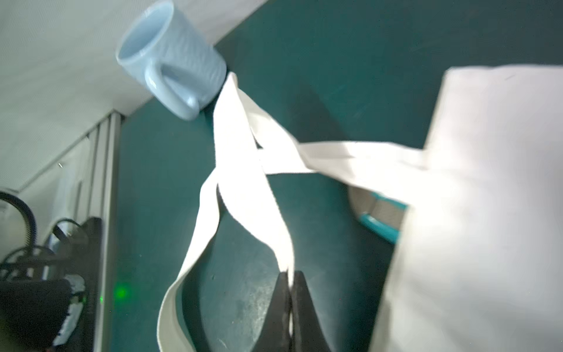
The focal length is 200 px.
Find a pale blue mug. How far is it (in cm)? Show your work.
Pixel: (165, 54)
Edge pixels: (148, 88), (198, 32)
Size in pixels = √((198 − 148)² + (88 − 32)²) = 75 px
Physical size ≈ 8.6 cm
Distance from the camera = focal length × physical size ÷ size in pixels = 200 × 8.6 ÷ 75 = 22.9 cm
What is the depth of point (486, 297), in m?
0.11
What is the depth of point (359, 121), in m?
0.18
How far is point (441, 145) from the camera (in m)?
0.14
